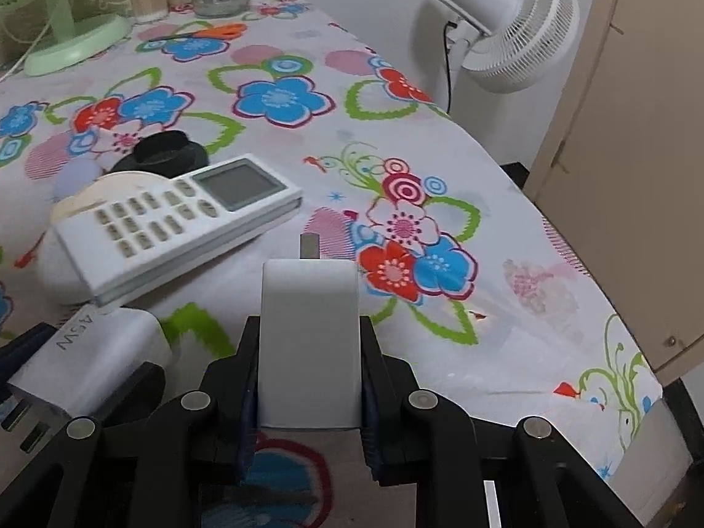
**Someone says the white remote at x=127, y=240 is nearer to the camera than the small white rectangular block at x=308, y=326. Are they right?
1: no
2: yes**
1

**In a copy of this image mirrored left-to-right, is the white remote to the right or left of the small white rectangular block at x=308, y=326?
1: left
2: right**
2

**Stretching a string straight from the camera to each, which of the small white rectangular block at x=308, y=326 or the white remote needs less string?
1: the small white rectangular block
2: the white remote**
1

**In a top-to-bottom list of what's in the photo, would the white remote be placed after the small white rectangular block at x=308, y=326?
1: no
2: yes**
1

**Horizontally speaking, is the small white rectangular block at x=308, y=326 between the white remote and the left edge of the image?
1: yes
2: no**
2

